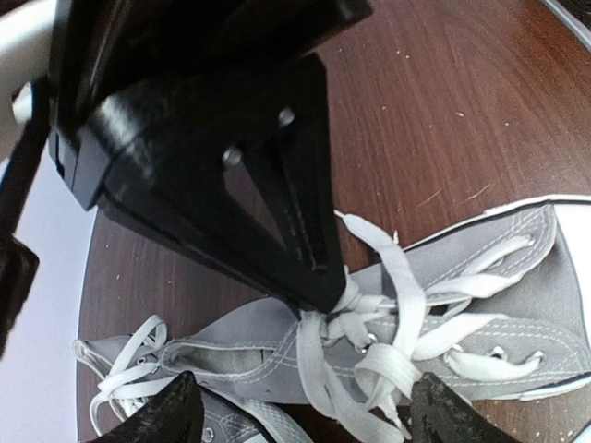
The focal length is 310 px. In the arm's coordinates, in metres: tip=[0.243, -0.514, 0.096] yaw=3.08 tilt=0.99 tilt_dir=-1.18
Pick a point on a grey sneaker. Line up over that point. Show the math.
Grey sneaker: at (481, 305)
Where the gripper would land: (317, 389)
Gap right in the picture ~ 0.055 m
Gap up in the picture ~ 0.026 m
Picture right, in the arm's axes = (cos(yaw), sin(yaw)) = (cos(3.08), sin(3.08)) = (-0.998, 0.062)
Picture up, in the arm's axes = (-sin(yaw), cos(yaw)) = (-0.062, -0.998)
Move = gap right * picture right + gap up * picture up = 0.055 * (-0.998, 0.062) + 0.026 * (-0.062, -0.998) = (-0.057, -0.023) m
Goal = tip + move = (0.243, -0.514) + (-0.057, -0.023) = (0.186, -0.537) m
Length of the move = sqrt((-0.057)**2 + (-0.023)**2) = 0.061 m
Already lined up (within 0.02 m)? 0.061 >= 0.02, so no
